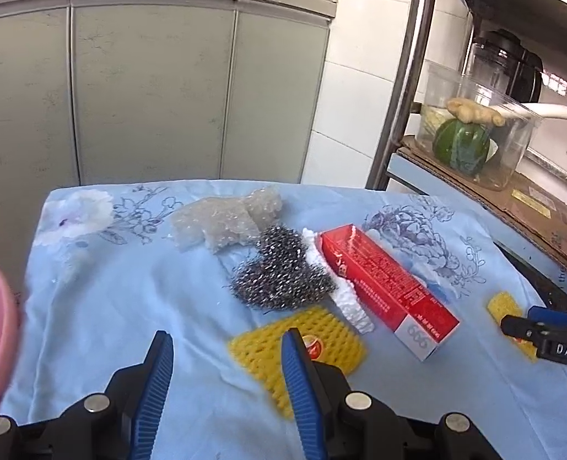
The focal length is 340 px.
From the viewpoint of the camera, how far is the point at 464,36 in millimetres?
649

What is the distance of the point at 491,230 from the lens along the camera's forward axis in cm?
45.3

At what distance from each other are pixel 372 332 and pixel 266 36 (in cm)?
81.9

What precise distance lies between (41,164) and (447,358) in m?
0.730

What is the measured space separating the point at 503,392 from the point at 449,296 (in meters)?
0.112

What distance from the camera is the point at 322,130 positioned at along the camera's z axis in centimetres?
111.6

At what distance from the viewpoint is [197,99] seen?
760 millimetres

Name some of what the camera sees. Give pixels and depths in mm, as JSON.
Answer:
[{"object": "metal rack", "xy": [420, 46], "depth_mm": 451}, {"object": "red carton", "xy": [387, 291], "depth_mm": 251}, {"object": "pale blue flowered cloth", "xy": [133, 299], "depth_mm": 217}]

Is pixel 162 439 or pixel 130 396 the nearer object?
pixel 130 396

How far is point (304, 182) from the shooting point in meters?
1.249

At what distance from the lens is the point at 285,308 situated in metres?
0.228

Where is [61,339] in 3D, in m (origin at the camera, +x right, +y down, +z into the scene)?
(-0.137, 0.068, 0.171)

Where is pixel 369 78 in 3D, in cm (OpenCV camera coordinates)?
(27.2, -45.5, 93.7)

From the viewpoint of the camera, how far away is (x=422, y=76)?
0.501 metres

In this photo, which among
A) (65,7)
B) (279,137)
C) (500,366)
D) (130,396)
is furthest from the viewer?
(279,137)

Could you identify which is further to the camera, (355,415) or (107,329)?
(107,329)

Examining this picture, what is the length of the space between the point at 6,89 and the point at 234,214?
53.7cm

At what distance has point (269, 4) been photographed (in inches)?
29.38
